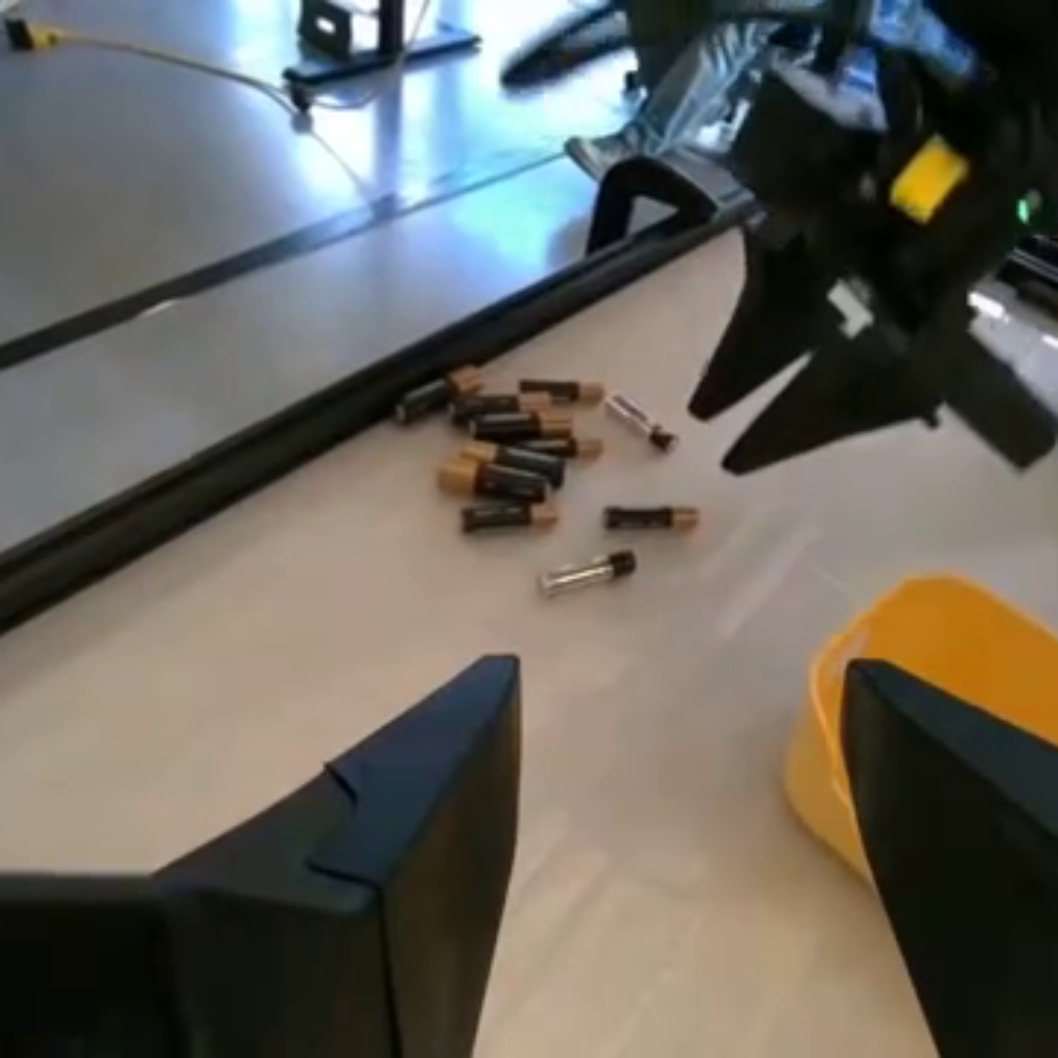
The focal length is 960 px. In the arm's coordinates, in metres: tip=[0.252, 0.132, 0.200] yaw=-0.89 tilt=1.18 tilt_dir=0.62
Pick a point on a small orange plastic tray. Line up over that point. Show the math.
Small orange plastic tray: pixel (941, 630)
Going straight down, the gripper lands: below the image
Offset right in the image ~ 0.152 m
Offset up in the image ~ 0.172 m
Image right, in the arm's axes = (cos(yaw), sin(yaw)) = (cos(-0.89), sin(-0.89)) = (0.629, -0.777)
Image up, in the arm's axes = (-sin(yaw), cos(yaw)) = (0.777, 0.629)
Move = offset right * image right + offset up * image up = 0.152 * (0.629, -0.777) + 0.172 * (0.777, 0.629) = (0.229, -0.010) m
Target = tip + move = (0.252, 0.132) + (0.229, -0.010) = (0.481, 0.122) m
Length of the move = sqrt(0.229**2 + (-0.010)**2) = 0.229 m
Already lined up (within 0.02 m)? 0.229 >= 0.02, so no
